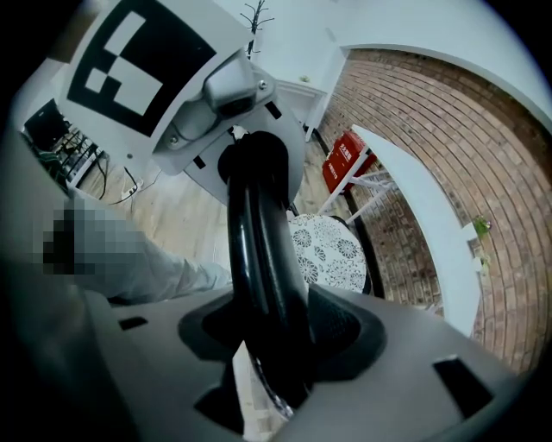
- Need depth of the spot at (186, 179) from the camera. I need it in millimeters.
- 1023 millimeters
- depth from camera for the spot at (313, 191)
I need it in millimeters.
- 1263 millimeters
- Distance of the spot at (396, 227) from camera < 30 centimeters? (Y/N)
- N
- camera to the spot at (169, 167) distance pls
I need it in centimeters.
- 8 centimeters
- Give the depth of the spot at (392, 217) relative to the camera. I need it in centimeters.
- 78 centimeters
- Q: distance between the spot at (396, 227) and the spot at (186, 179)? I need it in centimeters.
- 177 centimeters
